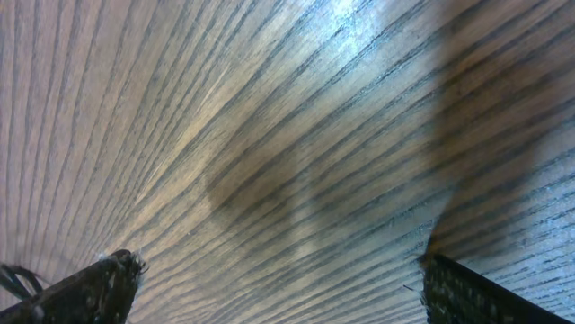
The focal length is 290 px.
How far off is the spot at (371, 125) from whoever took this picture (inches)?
3.5 inches.
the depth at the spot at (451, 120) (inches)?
3.1 inches.
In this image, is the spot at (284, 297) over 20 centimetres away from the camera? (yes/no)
No.
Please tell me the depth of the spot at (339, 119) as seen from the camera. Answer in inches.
3.6 inches.
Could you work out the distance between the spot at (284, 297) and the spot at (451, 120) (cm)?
10.5 centimetres.
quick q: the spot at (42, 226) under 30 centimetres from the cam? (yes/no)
Yes.
